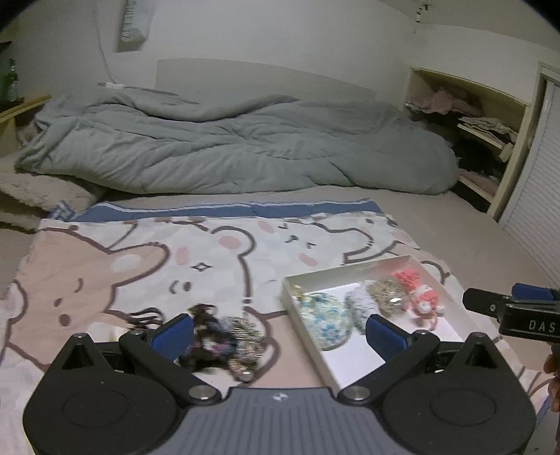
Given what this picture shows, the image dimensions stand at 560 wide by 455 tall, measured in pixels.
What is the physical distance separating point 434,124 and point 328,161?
2.849ft

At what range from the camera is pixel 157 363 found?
0.236 ft

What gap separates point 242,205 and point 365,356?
0.493 metres

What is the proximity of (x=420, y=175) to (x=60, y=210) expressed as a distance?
1.311 m

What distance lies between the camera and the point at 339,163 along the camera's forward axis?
2.876 ft

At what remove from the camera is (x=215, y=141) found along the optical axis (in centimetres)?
79.4

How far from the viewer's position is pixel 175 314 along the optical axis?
1.266 feet

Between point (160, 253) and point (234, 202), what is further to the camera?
point (234, 202)

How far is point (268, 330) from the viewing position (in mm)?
399

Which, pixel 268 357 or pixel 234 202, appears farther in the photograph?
pixel 234 202

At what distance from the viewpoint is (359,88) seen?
1.196 metres

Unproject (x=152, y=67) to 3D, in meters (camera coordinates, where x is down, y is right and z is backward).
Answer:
(-0.850, -0.575, -0.841)

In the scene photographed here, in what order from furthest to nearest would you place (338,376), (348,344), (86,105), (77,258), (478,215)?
1. (478,215)
2. (86,105)
3. (77,258)
4. (348,344)
5. (338,376)

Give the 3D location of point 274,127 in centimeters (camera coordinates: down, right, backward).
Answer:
(-49.8, -2.0, -93.0)

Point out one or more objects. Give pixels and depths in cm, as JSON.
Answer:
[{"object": "pink knitted doll", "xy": [418, 291], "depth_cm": 45.6}, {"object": "round blue floral pouch", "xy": [326, 324], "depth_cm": 38.9}, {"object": "rumpled grey duvet", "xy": [228, 147], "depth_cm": 77.7}, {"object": "cartoon bear blanket", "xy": [140, 266], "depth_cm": 45.2}, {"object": "shallow white box", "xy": [354, 271], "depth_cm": 49.6}]

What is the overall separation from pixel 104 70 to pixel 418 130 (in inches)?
61.83

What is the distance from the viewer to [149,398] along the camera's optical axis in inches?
2.08

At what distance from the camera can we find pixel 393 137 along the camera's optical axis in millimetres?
1074
